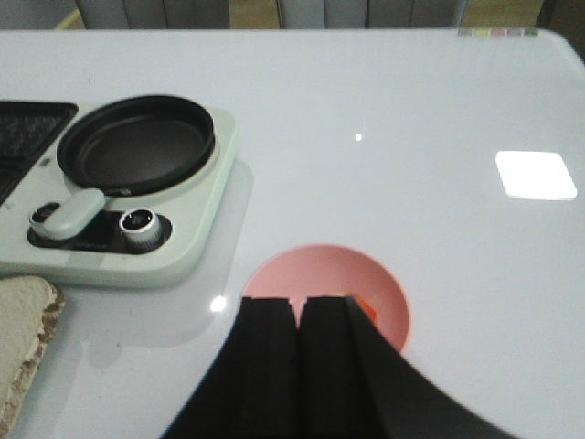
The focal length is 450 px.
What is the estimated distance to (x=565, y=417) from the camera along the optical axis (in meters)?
0.35

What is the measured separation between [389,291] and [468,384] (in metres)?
0.10

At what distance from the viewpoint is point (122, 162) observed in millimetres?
492

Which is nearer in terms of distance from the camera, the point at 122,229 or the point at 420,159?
the point at 122,229

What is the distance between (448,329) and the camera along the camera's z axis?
1.317 ft

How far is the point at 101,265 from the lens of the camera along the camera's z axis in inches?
15.47

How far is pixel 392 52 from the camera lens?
0.76 metres

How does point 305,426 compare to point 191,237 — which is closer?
point 305,426

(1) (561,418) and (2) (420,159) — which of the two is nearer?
(1) (561,418)

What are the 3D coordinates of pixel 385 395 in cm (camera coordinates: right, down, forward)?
(1.6, 3.0, 7.4)

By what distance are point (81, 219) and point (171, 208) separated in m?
0.08

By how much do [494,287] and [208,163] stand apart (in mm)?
312

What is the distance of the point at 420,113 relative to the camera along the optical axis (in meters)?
0.63

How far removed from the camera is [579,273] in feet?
1.43

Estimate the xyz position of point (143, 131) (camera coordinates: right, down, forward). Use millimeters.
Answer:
(-173, -92, 534)

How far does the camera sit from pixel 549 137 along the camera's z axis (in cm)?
58.0

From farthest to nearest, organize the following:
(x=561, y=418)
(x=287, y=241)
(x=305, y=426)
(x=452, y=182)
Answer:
(x=452, y=182), (x=287, y=241), (x=561, y=418), (x=305, y=426)

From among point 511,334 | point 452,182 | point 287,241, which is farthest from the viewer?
point 452,182

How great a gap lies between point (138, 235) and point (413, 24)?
102.6cm

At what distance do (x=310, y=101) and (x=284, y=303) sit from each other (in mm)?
582

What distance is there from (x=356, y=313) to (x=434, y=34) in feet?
2.65

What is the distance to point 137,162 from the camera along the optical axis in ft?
1.61

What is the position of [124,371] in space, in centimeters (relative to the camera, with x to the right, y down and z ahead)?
(-14.1, 13.9, 38.7)
